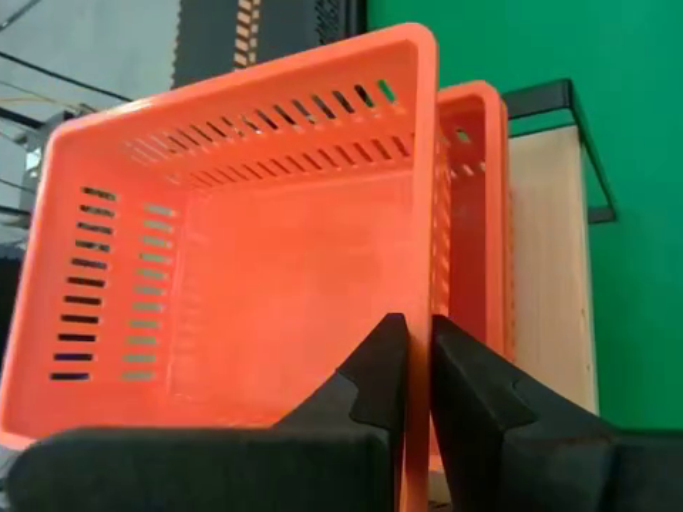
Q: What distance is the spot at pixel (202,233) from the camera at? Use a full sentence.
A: From the lens, the spot at pixel (202,233) is about 23 cm away.
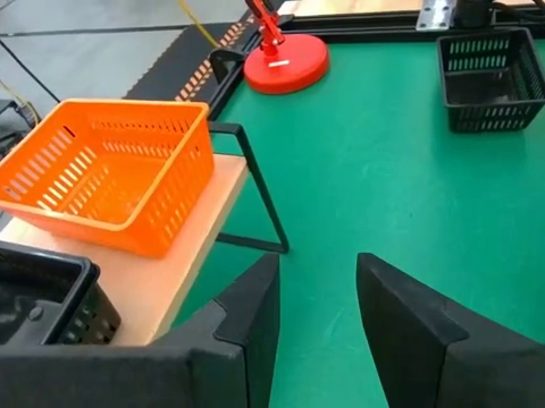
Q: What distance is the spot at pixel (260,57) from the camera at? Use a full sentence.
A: From the lens, the spot at pixel (260,57) is about 65 cm away.
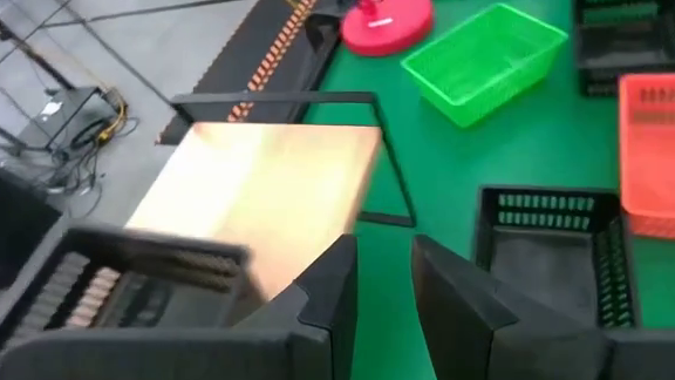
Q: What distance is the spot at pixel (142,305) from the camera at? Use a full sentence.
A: From the lens, the spot at pixel (142,305) is about 27 cm away.
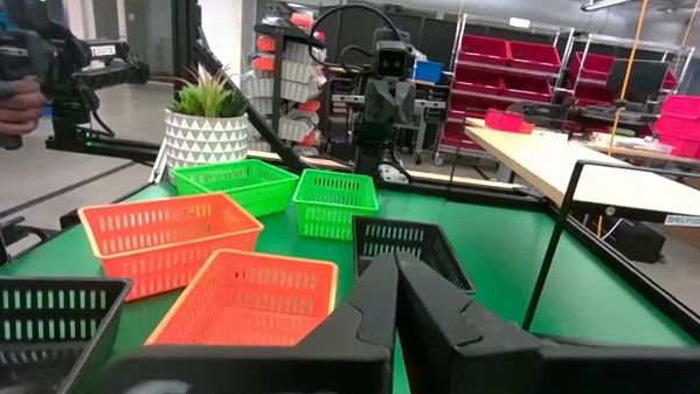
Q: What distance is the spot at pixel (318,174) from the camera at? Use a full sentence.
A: From the lens, the spot at pixel (318,174) is about 62 cm away.
